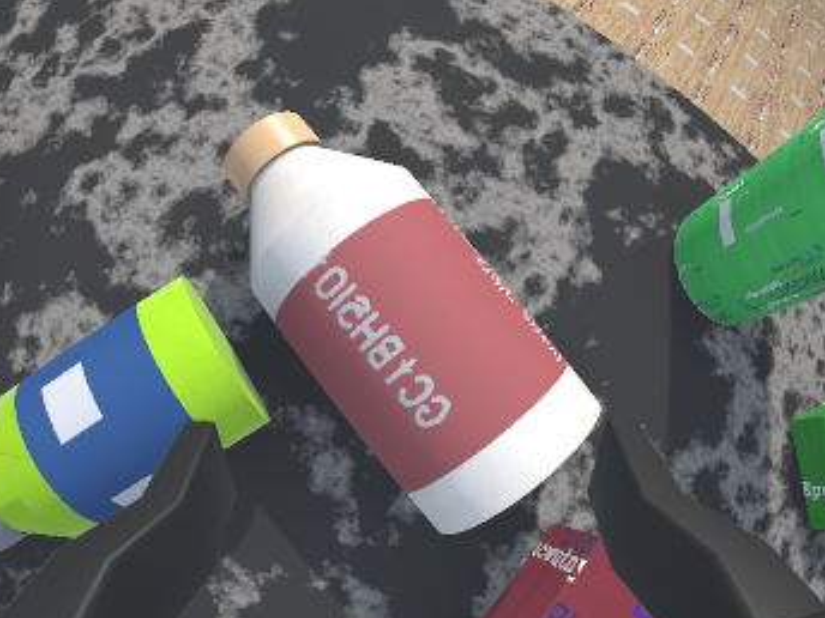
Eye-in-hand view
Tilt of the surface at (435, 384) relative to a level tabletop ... 19°
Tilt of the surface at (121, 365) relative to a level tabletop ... 11°
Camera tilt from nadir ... 17°
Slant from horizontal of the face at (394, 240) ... 9°
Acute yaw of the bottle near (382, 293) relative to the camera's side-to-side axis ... 51°
